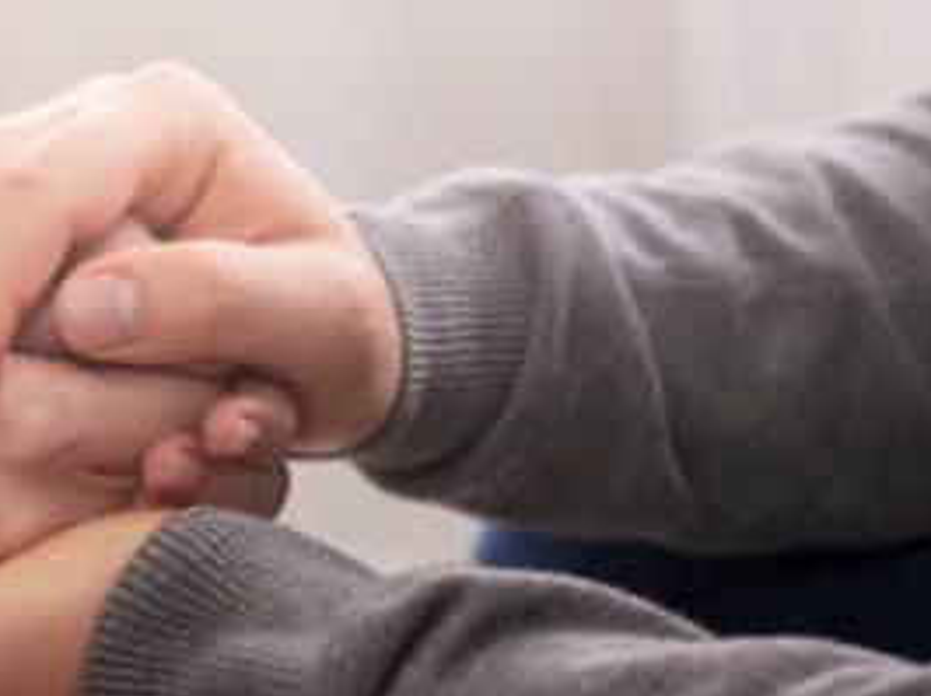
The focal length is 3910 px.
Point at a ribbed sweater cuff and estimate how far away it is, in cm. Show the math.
Location: (449, 334)
Endpoints: (432, 463), (456, 222)
Apparent size = √((456 − 432)² + (463 − 222)²) = 242 px
Real size ≈ 6.8 cm
Distance from the camera = focal length × real size ÷ apparent size = 3910 × 6.8 ÷ 242 = 109.9 cm
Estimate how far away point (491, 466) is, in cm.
110.6
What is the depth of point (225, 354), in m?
1.040
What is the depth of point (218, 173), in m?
1.079
